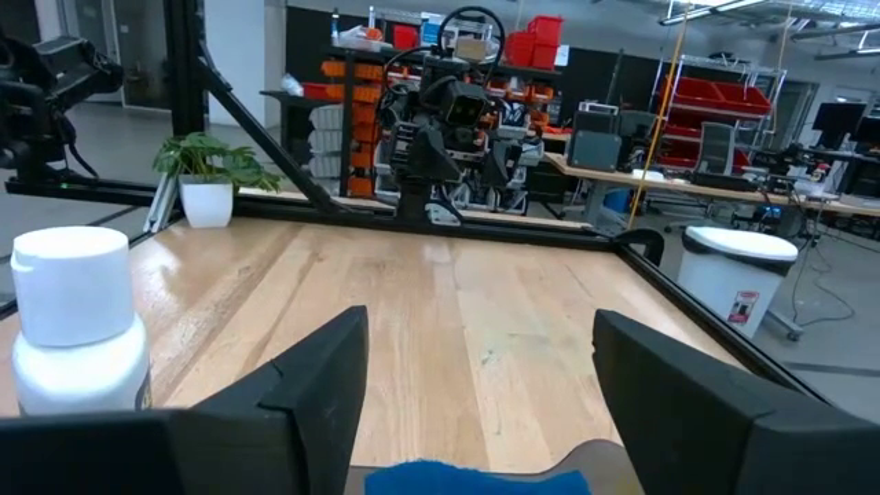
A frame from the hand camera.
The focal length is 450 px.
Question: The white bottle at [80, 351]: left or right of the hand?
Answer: left

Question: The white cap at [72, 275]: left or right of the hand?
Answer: left

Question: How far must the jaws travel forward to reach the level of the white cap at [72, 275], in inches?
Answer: 0.5in

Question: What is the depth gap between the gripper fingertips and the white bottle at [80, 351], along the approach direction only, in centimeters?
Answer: 1.4cm

